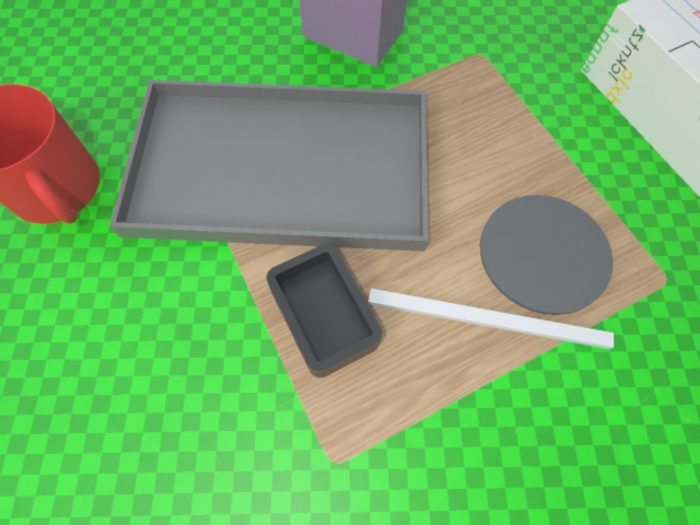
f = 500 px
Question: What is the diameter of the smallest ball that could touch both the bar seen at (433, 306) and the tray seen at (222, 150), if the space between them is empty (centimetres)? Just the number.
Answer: 3.4

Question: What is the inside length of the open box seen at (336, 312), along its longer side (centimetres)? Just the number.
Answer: 6.7

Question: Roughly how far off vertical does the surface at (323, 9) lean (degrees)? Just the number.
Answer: 0

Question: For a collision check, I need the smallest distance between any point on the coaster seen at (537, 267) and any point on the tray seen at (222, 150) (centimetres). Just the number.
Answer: 4.1

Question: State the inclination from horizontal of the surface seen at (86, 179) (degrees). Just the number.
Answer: 89

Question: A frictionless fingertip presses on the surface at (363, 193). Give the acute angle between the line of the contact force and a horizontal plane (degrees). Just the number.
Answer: 90

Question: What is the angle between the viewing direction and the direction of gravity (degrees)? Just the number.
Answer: 24

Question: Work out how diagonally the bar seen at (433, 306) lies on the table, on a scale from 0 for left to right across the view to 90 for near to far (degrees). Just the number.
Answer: 11

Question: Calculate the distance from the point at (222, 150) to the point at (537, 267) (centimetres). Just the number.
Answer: 26.1

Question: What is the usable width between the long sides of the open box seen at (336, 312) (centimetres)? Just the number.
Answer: 4.1

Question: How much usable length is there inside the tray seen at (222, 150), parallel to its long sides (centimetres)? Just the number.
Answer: 22.2

